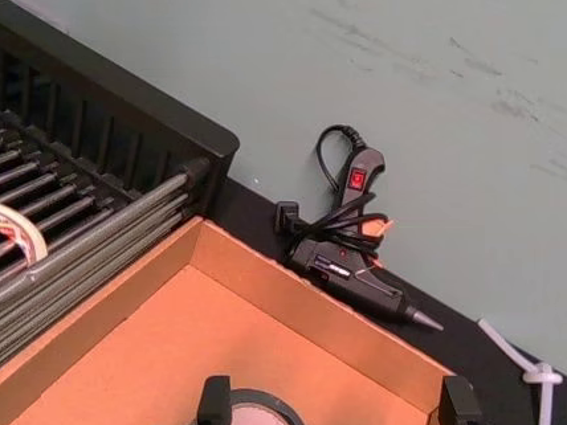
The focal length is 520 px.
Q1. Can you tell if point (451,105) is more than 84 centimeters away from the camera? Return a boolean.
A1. False

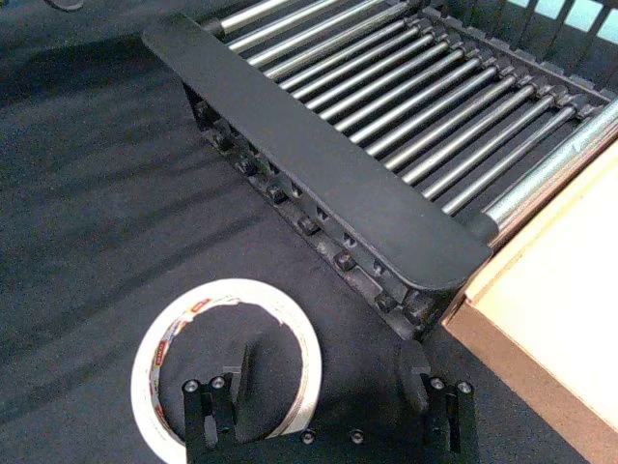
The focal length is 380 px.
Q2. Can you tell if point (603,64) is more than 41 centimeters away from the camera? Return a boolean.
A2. False

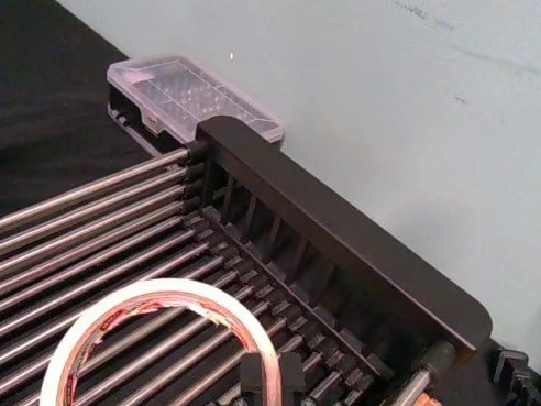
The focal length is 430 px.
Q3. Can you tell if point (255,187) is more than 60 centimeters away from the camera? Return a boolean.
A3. False

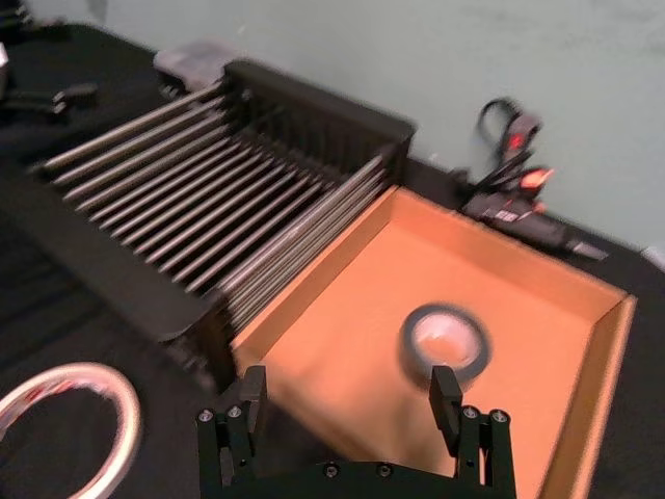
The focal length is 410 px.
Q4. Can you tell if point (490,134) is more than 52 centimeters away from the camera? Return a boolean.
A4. False

